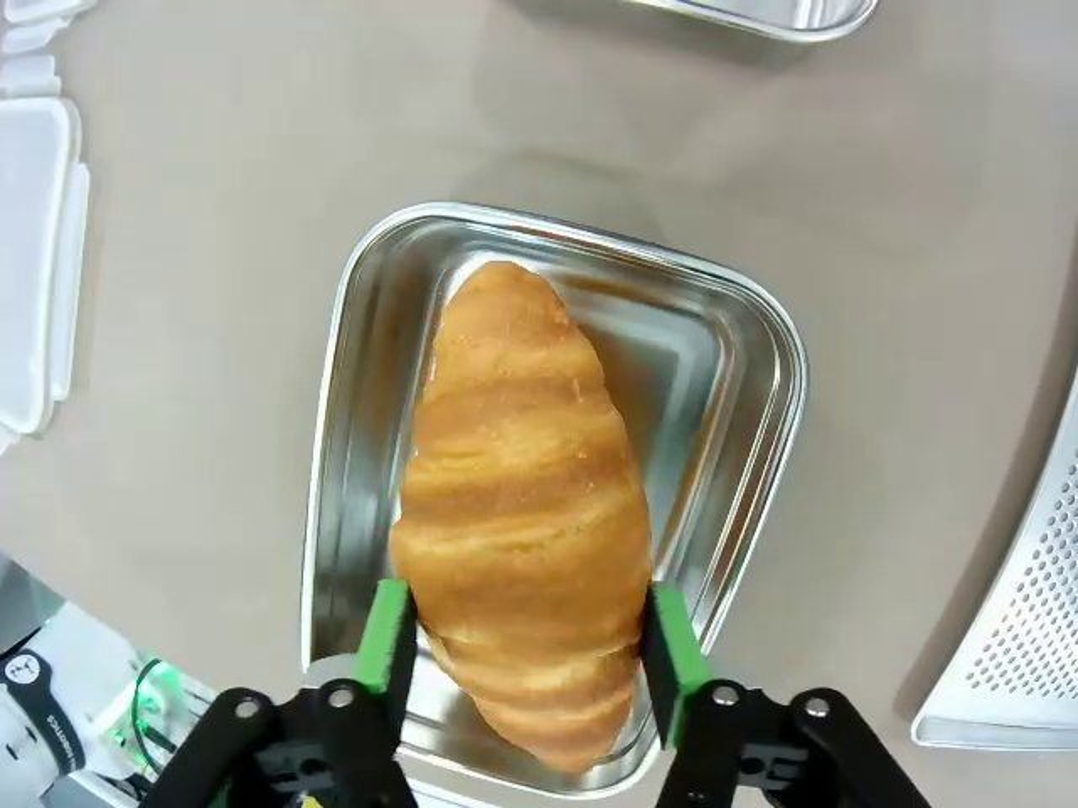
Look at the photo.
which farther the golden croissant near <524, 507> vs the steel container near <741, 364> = steel container
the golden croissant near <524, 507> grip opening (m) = 0.053
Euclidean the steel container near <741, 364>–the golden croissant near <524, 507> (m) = 0.112
